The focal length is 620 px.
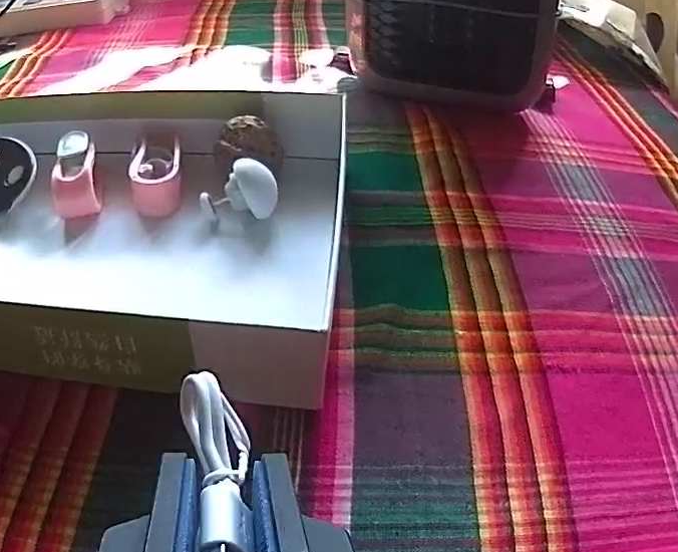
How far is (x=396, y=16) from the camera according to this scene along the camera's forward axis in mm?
316

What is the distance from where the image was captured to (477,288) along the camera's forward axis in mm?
235

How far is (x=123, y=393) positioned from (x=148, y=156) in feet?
0.397

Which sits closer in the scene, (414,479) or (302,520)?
(302,520)

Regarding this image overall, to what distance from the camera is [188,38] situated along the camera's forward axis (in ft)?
1.419

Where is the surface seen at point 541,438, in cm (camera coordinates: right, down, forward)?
(6.6, 5.0, 18.6)

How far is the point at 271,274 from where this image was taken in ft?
0.764

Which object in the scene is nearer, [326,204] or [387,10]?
[326,204]

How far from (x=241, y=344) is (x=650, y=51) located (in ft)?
1.449

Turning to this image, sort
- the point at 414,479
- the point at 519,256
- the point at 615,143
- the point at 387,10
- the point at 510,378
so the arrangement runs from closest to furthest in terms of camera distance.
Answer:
the point at 414,479 < the point at 510,378 < the point at 519,256 < the point at 387,10 < the point at 615,143

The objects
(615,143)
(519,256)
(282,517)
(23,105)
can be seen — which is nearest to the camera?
(282,517)

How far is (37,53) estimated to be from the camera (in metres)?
0.416

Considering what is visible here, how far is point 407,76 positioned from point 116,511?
272 mm

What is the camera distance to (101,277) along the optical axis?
22.8 cm

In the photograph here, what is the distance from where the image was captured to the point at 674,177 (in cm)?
32.0

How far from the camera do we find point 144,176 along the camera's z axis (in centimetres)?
25.6

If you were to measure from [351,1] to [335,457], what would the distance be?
0.833ft

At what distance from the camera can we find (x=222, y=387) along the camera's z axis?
7.14 inches

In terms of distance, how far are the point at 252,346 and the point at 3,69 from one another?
367mm

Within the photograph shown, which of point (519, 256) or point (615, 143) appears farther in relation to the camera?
point (615, 143)

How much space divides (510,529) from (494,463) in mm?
22

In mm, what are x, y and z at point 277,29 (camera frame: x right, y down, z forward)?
(-41, -191, 451)

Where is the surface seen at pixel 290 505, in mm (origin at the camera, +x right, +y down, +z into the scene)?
(-7, 39, 100)
